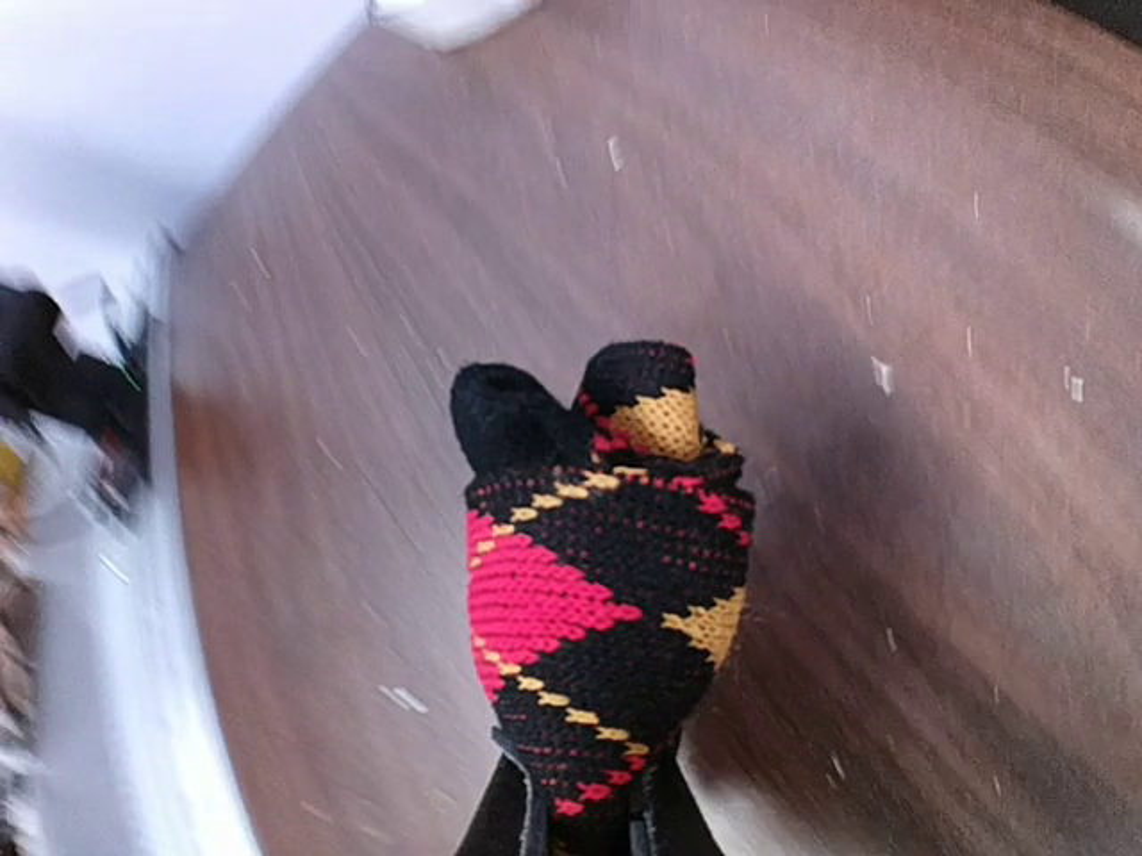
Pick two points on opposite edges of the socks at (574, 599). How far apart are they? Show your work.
Real span ≈ 3.8 cm
Edge pixels: (467, 601), (744, 597)
Span in the image = √((744 − 467)² + (601 − 597)²) = 277 px
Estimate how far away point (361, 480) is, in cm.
22.5
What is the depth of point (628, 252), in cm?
19.0
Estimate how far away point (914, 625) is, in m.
0.12
